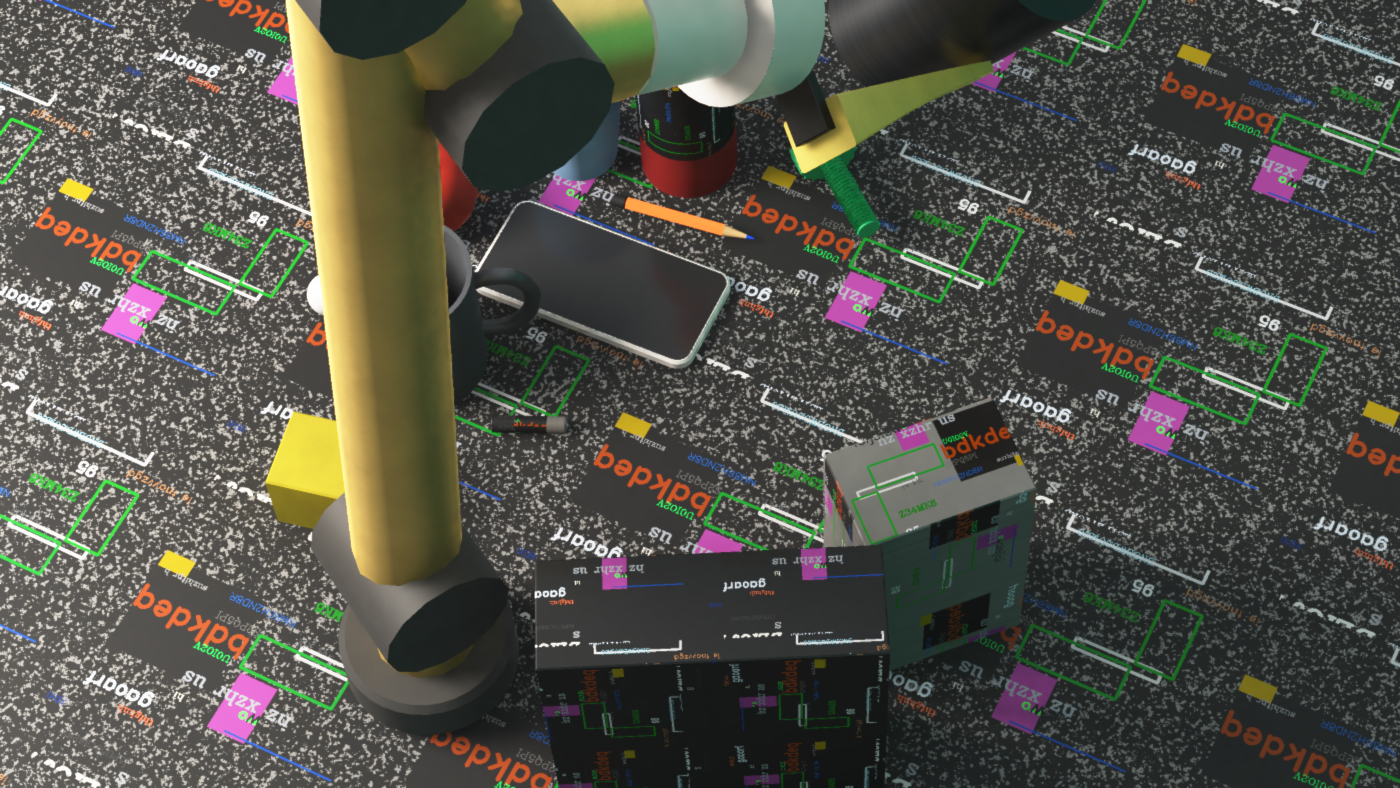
<question>Going by depth from the camera, is the phone near column 608, row 284 the nearer one relative to the box near column 715, row 669? True or false?</question>
<answer>False.</answer>
<question>Going by depth from the camera, is point column 690, row 671 the nearer one relative to the pencil near column 676, row 216? True or false?</question>
<answer>True.</answer>
<question>Going by depth from the camera, is point column 943, row 63 the nearer one relative to point column 563, row 432? True or false?</question>
<answer>True.</answer>
<question>Going by depth from the camera, is point column 672, row 674 the nearer one relative to point column 663, row 102? True or false?</question>
<answer>True.</answer>
<question>What distance separates point column 1026, row 67 from the camera? In cm, please. Leave out the unit.</question>
<answer>189</answer>
